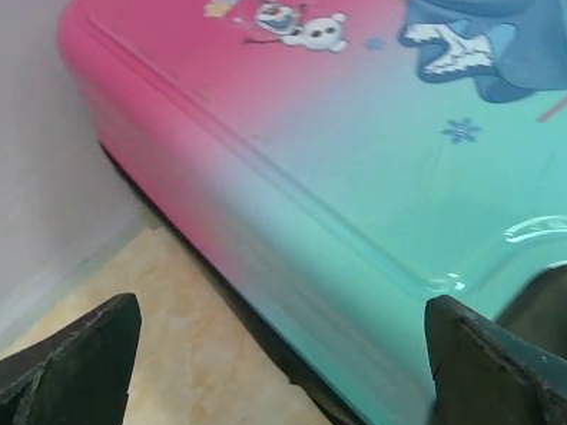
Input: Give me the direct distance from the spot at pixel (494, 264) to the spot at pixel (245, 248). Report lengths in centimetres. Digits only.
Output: 11.1
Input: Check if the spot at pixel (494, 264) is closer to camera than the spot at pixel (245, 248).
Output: Yep.
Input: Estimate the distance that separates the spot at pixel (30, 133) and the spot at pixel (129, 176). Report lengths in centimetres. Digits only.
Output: 11.6
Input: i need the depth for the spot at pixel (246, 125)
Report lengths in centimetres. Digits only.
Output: 26.1
